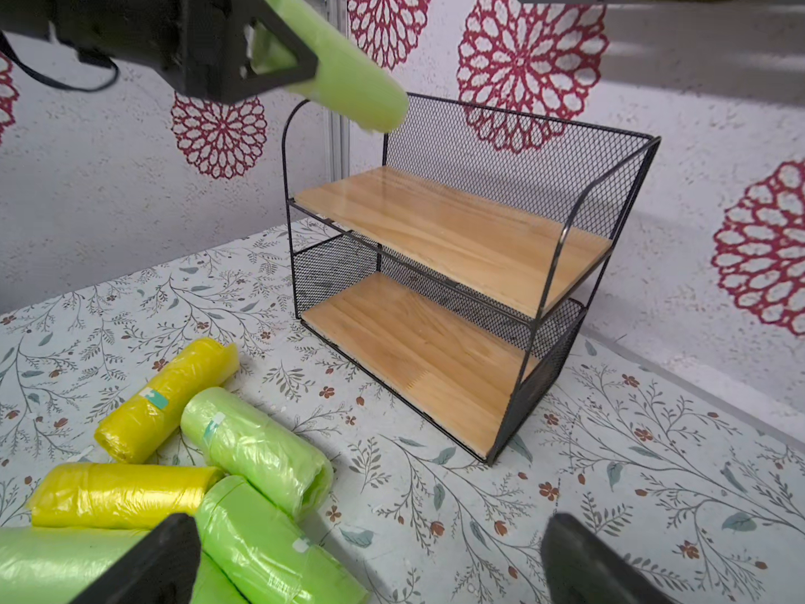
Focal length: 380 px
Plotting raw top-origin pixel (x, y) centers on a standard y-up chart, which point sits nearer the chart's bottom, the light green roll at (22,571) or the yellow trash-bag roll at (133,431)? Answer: the yellow trash-bag roll
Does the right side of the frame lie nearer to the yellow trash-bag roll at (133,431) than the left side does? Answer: no
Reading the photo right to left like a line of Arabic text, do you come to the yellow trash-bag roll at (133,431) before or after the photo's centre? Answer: after
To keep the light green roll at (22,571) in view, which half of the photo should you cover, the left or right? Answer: right
